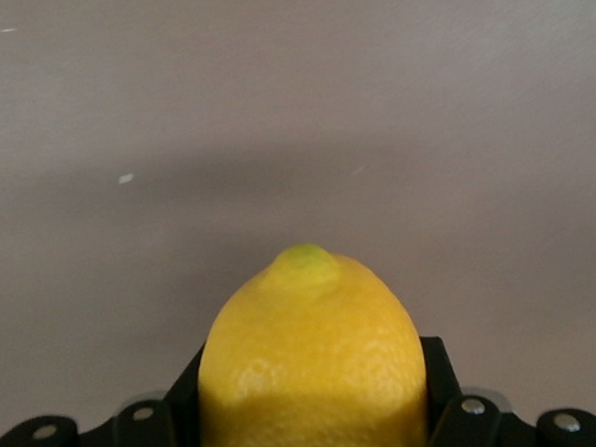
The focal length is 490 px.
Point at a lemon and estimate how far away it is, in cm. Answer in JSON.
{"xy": [311, 381], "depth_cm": 11.0}
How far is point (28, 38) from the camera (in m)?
0.271
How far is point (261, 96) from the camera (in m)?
0.272
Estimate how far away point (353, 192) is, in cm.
27.9
